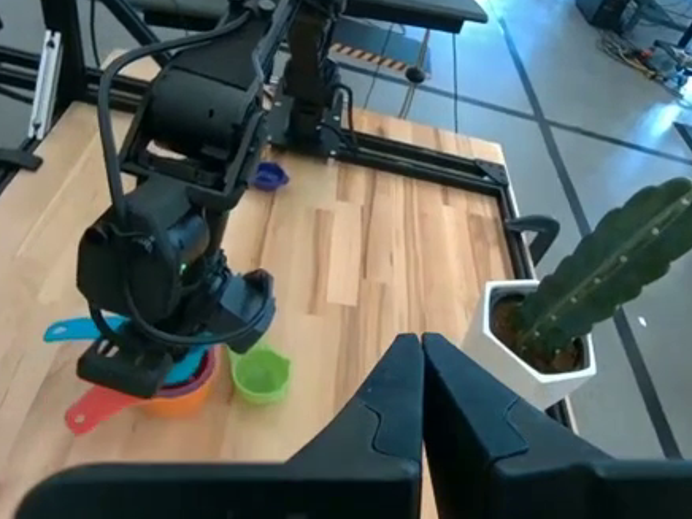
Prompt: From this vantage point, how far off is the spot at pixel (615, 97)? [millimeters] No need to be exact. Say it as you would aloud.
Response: Three thousand nine hundred fifty-eight millimetres

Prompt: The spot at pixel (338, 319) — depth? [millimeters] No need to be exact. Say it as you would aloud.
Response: Six hundred sixty-nine millimetres

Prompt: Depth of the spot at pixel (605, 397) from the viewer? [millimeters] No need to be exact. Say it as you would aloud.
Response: One thousand eight hundred fifty-eight millimetres

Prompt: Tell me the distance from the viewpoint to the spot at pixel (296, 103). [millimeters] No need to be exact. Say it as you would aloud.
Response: Eight hundred thirty-eight millimetres

